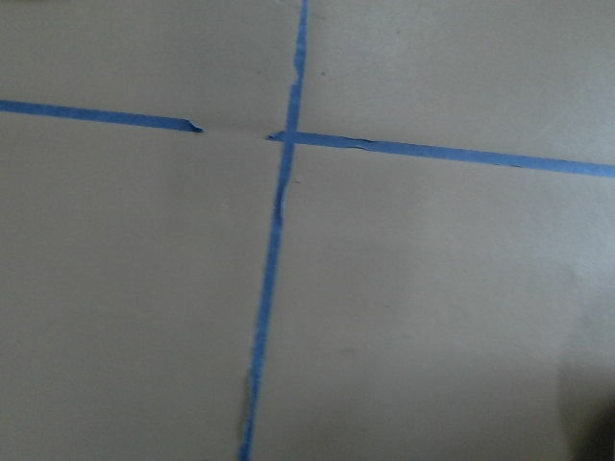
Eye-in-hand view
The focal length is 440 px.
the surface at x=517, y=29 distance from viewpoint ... 38 centimeters.
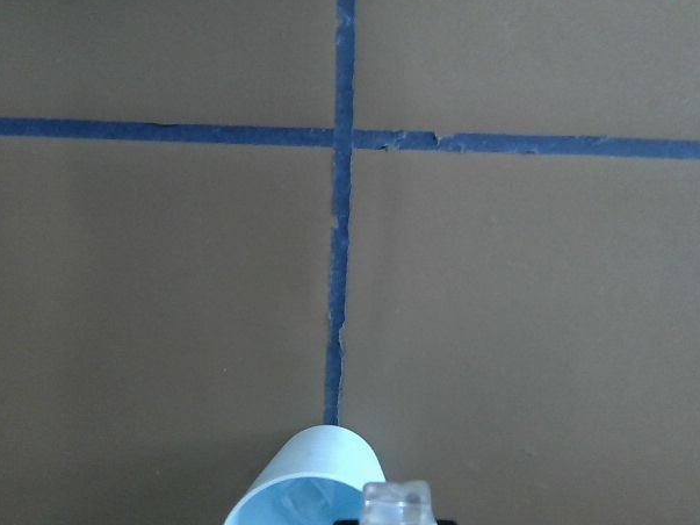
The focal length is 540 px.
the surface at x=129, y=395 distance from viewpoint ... 29 centimeters.
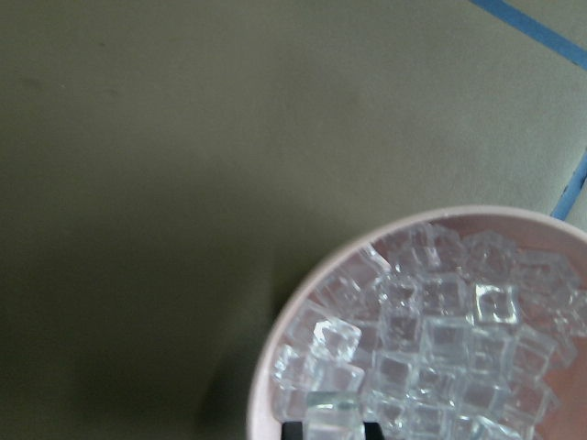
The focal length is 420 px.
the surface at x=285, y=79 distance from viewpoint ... 27 centimeters.
